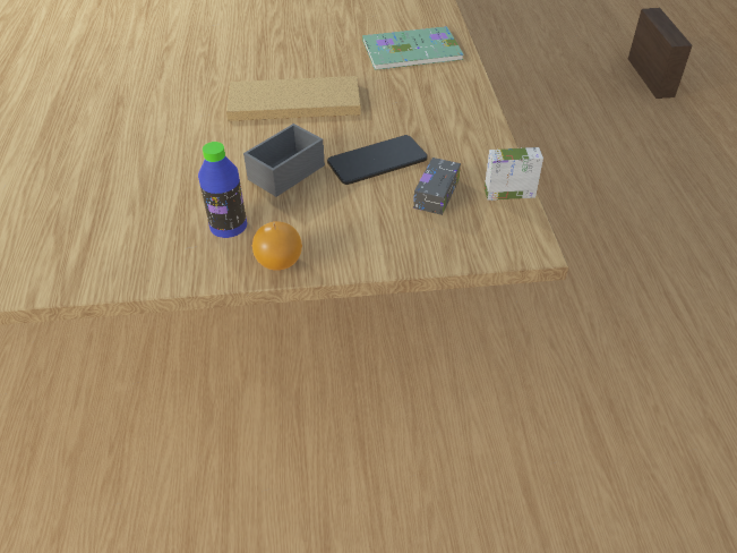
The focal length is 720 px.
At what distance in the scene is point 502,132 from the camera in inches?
49.82

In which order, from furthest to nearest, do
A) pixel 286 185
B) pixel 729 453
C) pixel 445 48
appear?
pixel 729 453
pixel 445 48
pixel 286 185

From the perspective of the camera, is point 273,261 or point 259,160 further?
point 259,160

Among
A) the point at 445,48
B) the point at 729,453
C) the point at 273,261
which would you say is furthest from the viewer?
the point at 729,453

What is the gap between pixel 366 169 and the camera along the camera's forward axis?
1.180 meters

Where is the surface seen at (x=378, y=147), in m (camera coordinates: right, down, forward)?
(0.017, -0.219, 1.222)

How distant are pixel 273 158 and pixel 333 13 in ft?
1.857

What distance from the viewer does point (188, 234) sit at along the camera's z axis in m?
1.085

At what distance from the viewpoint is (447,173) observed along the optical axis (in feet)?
3.687

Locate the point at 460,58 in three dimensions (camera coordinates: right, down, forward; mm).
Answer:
(184, -438, 1442)

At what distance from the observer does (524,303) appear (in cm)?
204.0

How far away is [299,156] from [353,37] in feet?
1.622

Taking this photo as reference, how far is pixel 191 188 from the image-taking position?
45.74 inches

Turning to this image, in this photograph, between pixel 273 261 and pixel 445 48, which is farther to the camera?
pixel 445 48

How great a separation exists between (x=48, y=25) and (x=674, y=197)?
1.908 m

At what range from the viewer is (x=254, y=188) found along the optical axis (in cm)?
116.0

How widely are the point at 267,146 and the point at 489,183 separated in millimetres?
364

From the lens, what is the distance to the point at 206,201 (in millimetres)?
1036

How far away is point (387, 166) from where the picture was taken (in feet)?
3.890

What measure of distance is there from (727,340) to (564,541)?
2.554 ft

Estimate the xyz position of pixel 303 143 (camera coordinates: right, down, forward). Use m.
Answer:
(-0.108, -0.223, 1.201)

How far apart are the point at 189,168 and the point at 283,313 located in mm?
871
